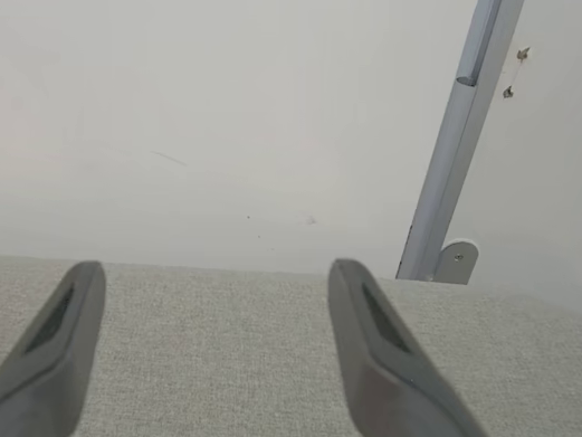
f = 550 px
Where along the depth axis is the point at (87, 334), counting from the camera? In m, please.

Around 0.094 m

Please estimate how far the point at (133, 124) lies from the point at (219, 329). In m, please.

Around 0.229 m

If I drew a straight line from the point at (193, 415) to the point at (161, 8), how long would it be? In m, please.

Around 0.315 m

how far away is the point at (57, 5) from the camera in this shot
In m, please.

Around 0.420 m

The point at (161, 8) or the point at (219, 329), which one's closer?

The point at (219, 329)

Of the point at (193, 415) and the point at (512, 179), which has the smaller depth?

The point at (193, 415)

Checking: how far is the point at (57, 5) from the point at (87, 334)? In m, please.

Around 0.410 m

